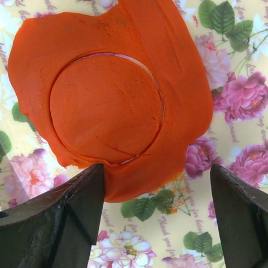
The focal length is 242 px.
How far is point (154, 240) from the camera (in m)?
0.168
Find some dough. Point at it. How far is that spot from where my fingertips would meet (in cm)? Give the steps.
Where the fingertips would meet: at (157, 169), depth ≈ 14.9 cm
Dough: at (111, 95), depth ≈ 13.7 cm
Forward = object depth - fingertip depth = 13.7 - 14.9 = -1.2 cm
Right of the fingertips ≈ -2.5 cm
Down from the fingertips ≈ -4.3 cm
Straight-line distance = sqrt(forward^2 + right^2 + down^2) = sqrt((-1.2)^2 + (-2.5)^2 + (-4.3)^2) = 5.1 cm
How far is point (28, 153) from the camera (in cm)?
14.4
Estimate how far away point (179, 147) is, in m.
0.150
